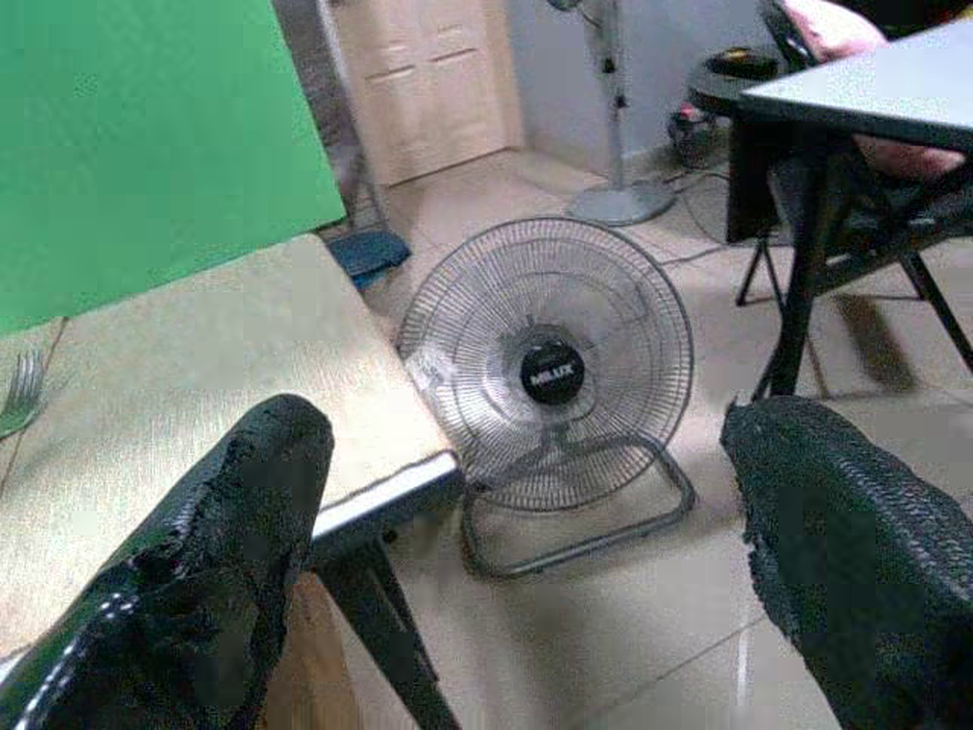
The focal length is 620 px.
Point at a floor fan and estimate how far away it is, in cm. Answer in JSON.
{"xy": [551, 367], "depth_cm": 81.6}
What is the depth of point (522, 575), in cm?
92.3
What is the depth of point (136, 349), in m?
0.421
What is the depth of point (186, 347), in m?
0.406
